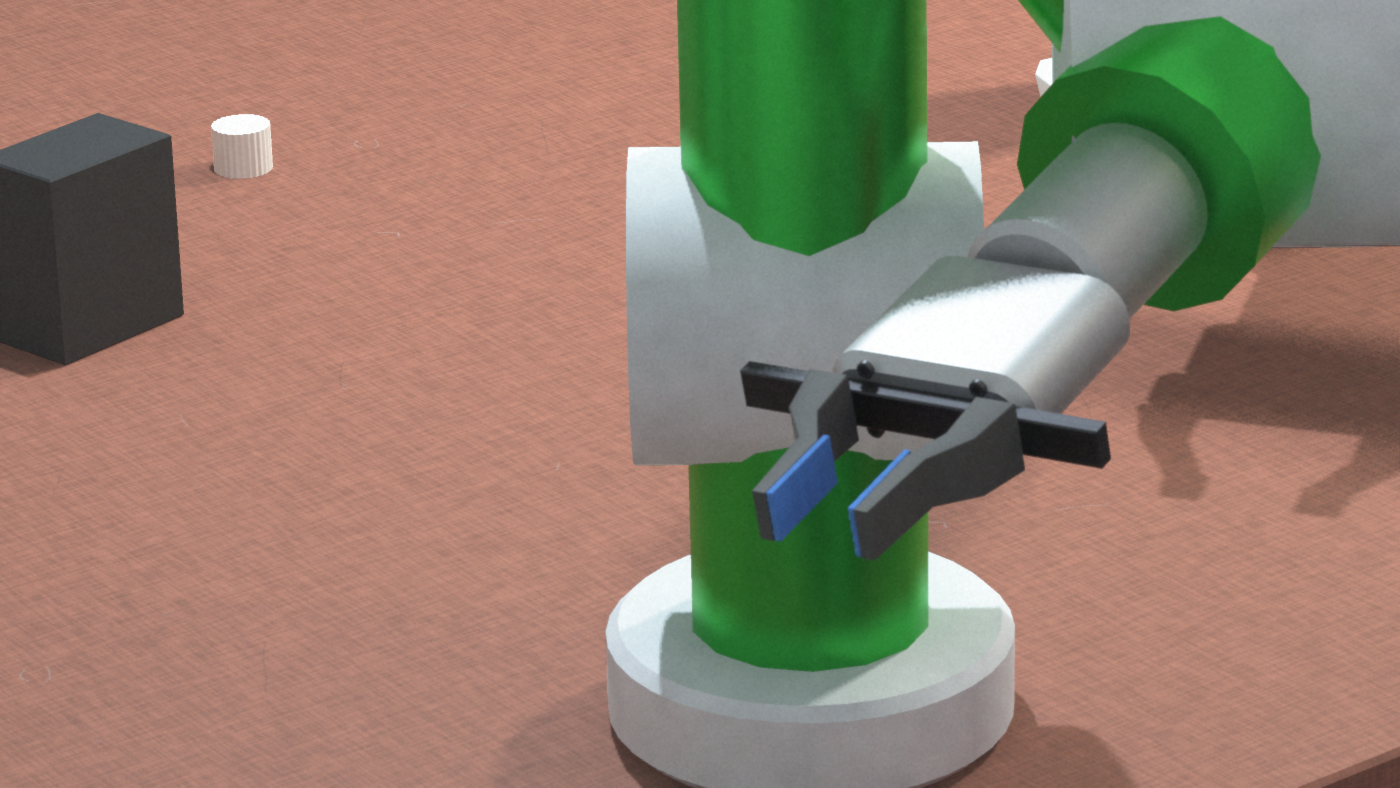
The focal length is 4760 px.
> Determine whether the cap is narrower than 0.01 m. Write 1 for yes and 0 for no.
0
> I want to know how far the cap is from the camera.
About 2.00 m from the camera.
